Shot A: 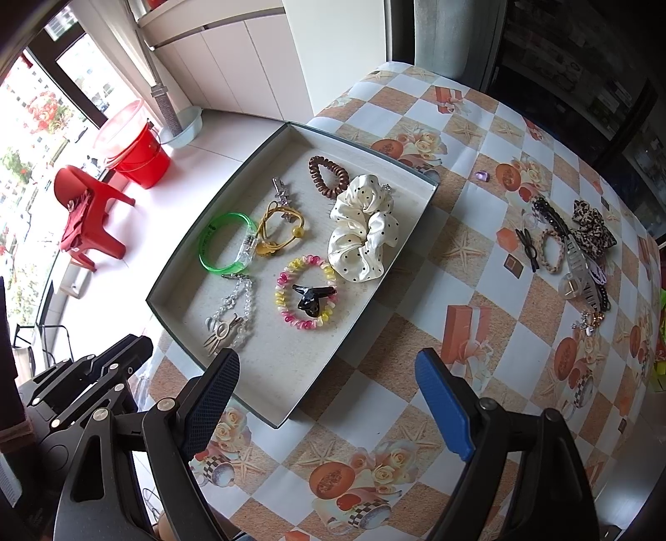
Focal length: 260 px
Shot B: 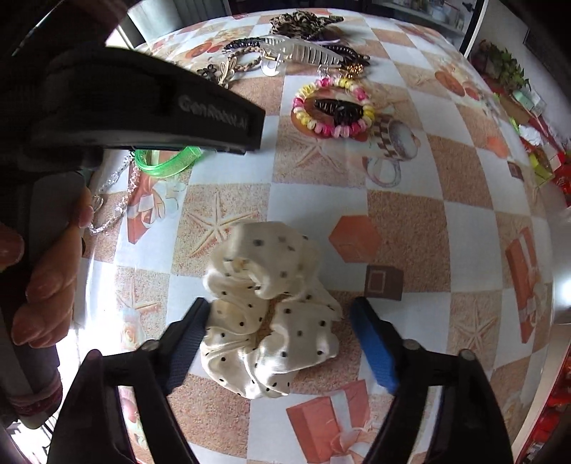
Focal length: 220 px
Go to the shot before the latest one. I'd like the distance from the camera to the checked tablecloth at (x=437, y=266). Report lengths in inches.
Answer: I'd estimate 9.9 inches.
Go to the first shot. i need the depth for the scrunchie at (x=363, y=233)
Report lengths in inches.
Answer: About 9.7 inches from the camera.
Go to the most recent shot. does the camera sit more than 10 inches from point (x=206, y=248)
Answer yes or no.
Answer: no
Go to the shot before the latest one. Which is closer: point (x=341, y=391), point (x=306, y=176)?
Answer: That's point (x=341, y=391).
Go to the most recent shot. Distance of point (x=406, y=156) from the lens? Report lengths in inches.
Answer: The camera is 5.5 inches from point (x=406, y=156).
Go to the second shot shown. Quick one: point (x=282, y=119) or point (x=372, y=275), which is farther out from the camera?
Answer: Farther: point (x=282, y=119)
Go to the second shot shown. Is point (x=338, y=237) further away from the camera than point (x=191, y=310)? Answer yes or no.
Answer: yes
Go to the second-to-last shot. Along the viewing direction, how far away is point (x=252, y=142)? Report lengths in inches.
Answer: 42.7 inches, roughly.
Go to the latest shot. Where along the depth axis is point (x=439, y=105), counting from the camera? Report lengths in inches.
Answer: Around 5.8 inches.
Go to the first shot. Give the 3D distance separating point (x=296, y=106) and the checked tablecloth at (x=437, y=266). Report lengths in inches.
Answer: The distance is about 38.1 inches.
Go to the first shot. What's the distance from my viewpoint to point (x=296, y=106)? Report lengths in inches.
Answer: The depth is 34.1 inches.
